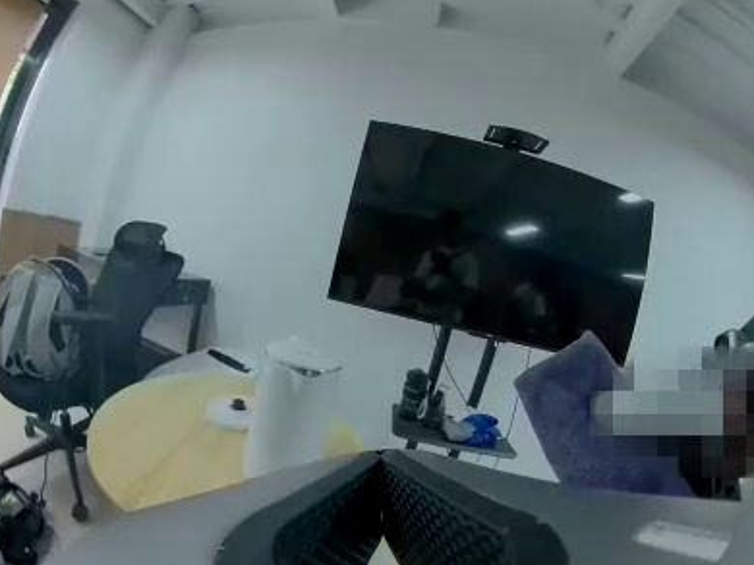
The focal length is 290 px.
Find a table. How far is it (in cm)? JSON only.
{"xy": [155, 451], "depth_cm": 41.0}
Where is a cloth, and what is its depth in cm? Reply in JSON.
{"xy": [586, 428], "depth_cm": 14.5}
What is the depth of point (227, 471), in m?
0.435
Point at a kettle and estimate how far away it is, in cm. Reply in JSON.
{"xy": [290, 405], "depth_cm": 42.9}
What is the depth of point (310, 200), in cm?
151.4
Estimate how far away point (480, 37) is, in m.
1.325
